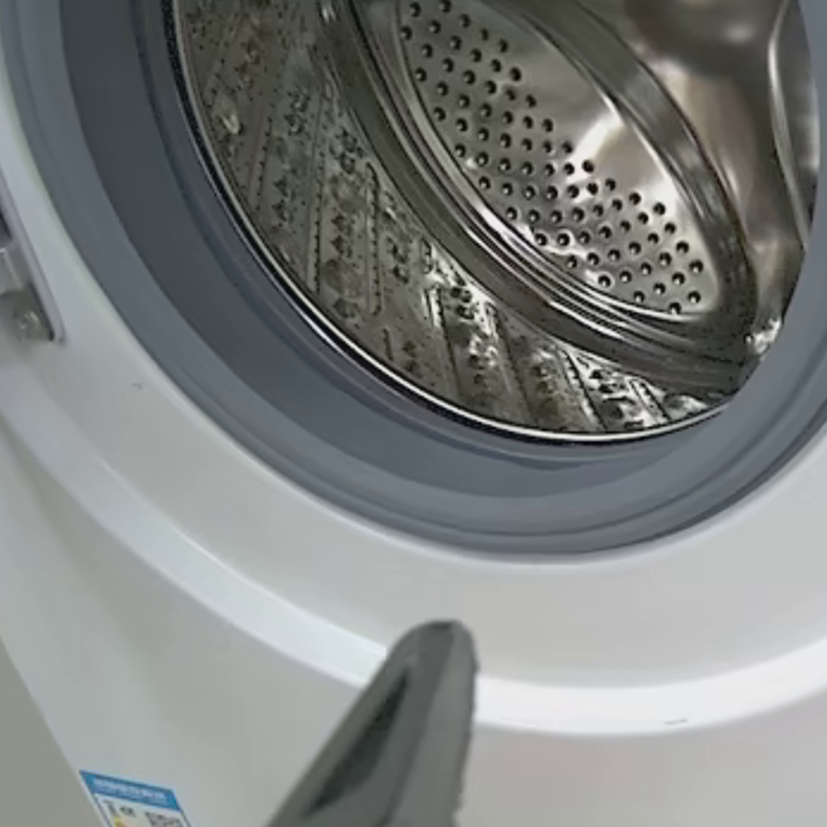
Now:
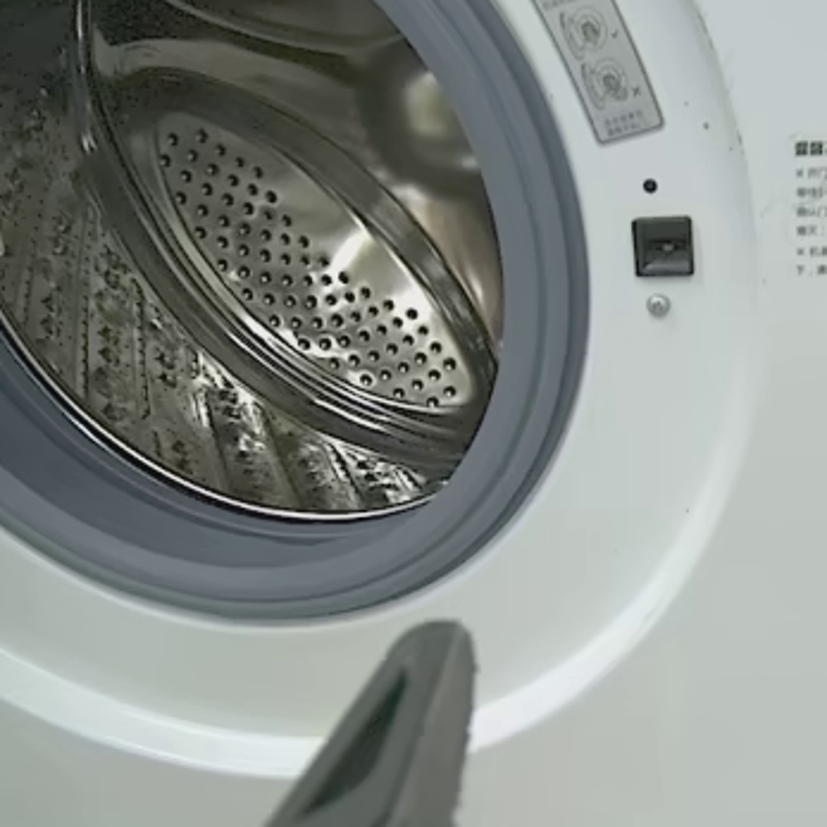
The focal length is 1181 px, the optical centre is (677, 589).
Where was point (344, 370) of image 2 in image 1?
[582, 270]
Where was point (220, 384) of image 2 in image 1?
[453, 282]
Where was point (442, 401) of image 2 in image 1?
[685, 308]
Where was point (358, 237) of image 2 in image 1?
[607, 121]
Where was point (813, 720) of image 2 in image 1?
out of view
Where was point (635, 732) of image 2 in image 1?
out of view
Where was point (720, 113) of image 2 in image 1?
out of view
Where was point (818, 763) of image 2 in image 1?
out of view
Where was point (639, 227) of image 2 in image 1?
out of view
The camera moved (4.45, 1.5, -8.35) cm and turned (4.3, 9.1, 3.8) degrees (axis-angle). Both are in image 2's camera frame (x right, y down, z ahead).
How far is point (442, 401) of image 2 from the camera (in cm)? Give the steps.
Match in image 1: (685, 308)
Lens distortion: small
Corrected for the turn = (685, 308) rotated by (-4.3, -9.1, -3.8) degrees = (482, 404)
Shift in x = 482 - 442 = 40 px
Pixels from centre = 482 - 677 = -195 px
Depth = (focal length · move right - pixels from centre · move ahead) / shift = (1181 · 4.45 - (-195) · (-8.35)) / 40 = (5255.45 - 1628.25) / 40 = 3627.2 / 40 = 90.7 cm
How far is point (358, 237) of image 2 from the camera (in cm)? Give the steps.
Match in image 1: (607, 121)
Lens distortion: small
Corrected for the turn = (607, 121) rotated by (-4.3, -9.1, -3.8) degrees = (392, 223)
Shift in x = 392 - 358 = 34 px
Pixels from centre = 392 - 677 = -285 px
Depth = (focal length · move right - pixels from centre · move ahead) / shift = (1181 · 4.45 - (-285) · (-8.35)) / 34 = (5255.45 - 2379.75) / 34 = 2875.7 / 34 = 84.6 cm
